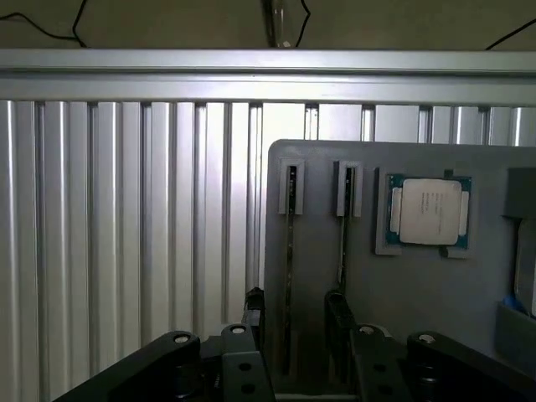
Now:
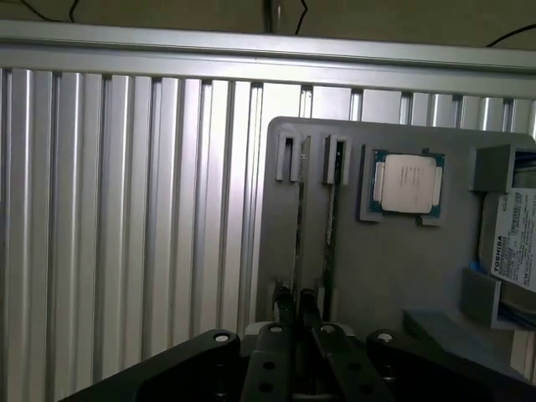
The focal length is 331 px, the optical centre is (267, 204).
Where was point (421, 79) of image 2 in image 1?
[442, 90]
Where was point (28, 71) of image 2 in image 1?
[9, 102]
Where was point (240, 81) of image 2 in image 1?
[237, 102]
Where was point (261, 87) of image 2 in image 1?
[261, 107]
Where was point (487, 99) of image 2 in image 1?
[519, 109]
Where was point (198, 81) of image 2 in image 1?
[191, 104]
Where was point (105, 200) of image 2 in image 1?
[97, 236]
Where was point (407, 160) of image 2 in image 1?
[428, 185]
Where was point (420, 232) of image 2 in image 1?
[446, 265]
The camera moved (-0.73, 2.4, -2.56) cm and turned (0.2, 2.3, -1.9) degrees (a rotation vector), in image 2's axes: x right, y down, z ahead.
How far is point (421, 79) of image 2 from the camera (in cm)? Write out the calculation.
Match in image 1: (442, 90)
Lens distortion: small
Corrected for the turn = (442, 90) rotated by (-0.2, -2.3, 1.9) degrees = (429, 99)
Disparity in y = 99 - 79 = 20 px
Pixels from centre = 99 - 204 = -105 px
Depth = (focal length * move down - pixels from centre * move ahead) / disparity = (331 * 2.4 - (-105) * (-2.56)) / 20 = (794.4 - 268.8) / 20 = 525.6 / 20 = 26.3 cm
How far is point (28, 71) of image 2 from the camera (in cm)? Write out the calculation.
Match in image 1: (9, 102)
Lens distortion: small
Corrected for the turn = (9, 102) rotated by (-0.2, -2.3, 1.9) degrees = (-9, 91)
Disparity in x = -9 - 28 = -37 px
Pixels from centre = -9 - 267 = -276 px
Depth = (focal length * move right - pixels from centre * move ahead) / disparity = (331 * (-0.73) - (-276) * (-2.56)) / (-37) = (-241.63 - 706.56) / (-37) = -948.19 / (-37) = 25.6 cm
